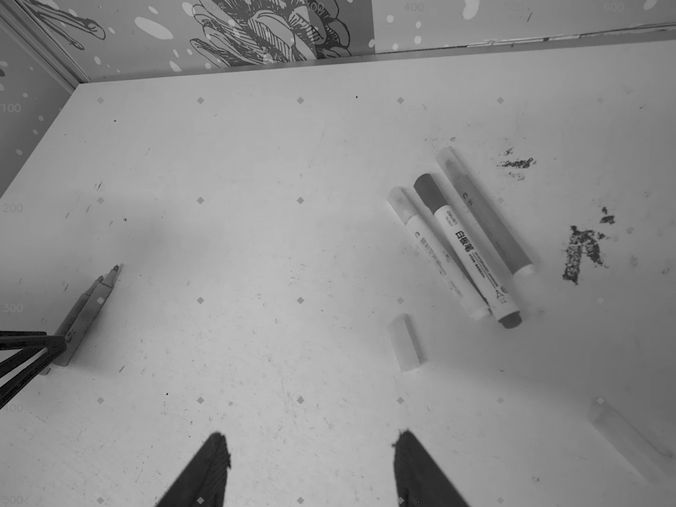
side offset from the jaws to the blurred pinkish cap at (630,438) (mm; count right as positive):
200
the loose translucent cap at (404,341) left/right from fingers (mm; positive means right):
77
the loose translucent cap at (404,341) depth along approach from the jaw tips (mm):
135
